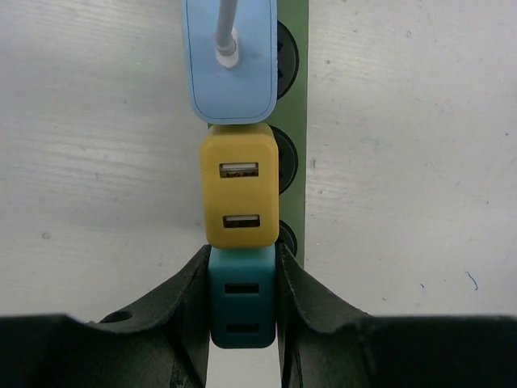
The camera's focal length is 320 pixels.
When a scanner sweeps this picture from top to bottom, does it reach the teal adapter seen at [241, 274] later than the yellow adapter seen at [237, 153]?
yes
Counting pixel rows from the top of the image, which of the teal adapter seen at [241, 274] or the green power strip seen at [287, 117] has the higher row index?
the teal adapter
